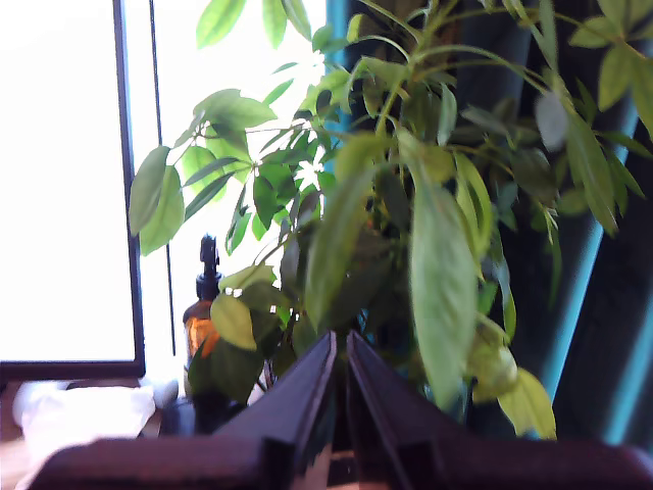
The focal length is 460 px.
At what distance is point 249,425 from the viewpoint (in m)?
0.08

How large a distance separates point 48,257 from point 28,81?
128mm

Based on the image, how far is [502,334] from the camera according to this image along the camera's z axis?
360 mm

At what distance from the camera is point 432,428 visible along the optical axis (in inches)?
3.20

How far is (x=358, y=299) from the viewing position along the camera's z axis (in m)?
0.34

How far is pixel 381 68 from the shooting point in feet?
1.22

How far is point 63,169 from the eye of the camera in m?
0.34

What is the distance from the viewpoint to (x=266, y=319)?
393mm

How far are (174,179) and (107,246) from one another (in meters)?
0.07

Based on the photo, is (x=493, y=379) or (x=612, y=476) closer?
(x=612, y=476)

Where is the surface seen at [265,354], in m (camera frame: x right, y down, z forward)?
(-0.059, 0.098, 0.413)

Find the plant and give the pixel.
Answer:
(409, 204)

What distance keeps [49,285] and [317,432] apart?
0.34 meters

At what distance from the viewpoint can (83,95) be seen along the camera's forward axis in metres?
0.33

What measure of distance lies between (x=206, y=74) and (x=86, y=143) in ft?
0.53

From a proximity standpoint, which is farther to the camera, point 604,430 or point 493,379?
point 604,430

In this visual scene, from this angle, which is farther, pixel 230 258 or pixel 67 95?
pixel 230 258

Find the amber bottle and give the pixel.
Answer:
(205, 326)

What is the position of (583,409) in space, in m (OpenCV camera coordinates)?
(0.341, 0.225, 0.636)
